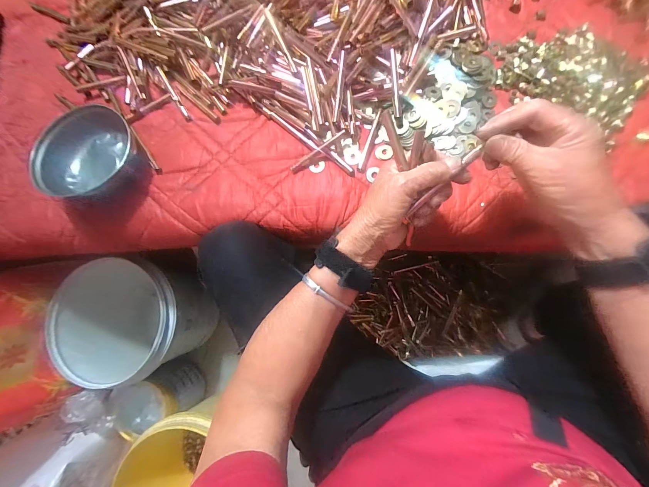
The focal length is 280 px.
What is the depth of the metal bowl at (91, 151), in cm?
39.8
